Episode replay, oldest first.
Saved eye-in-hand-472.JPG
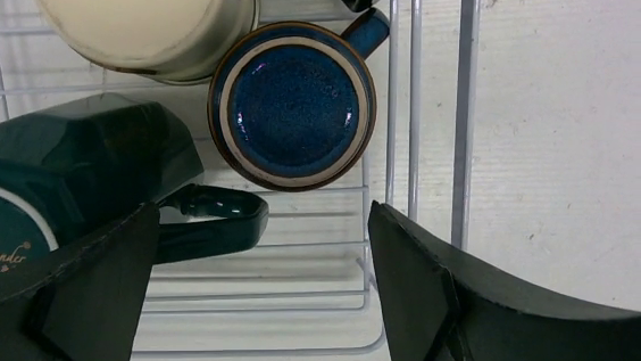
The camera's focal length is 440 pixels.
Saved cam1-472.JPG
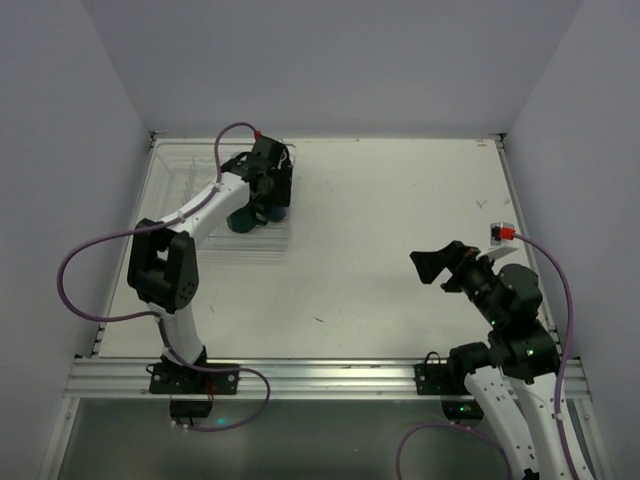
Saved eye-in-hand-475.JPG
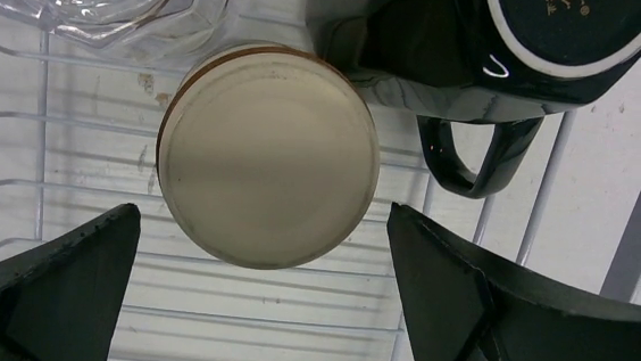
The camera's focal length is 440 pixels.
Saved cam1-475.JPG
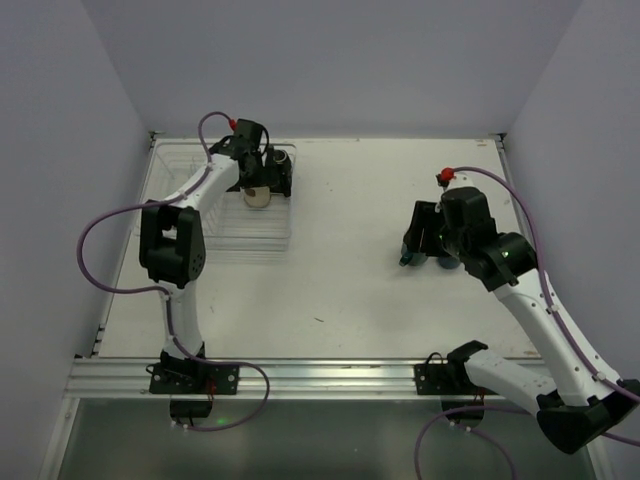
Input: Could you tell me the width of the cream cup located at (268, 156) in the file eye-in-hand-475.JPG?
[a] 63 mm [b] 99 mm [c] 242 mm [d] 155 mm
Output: [a]
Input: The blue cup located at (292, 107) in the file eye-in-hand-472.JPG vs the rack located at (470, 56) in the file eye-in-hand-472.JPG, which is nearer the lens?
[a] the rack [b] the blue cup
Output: [b]
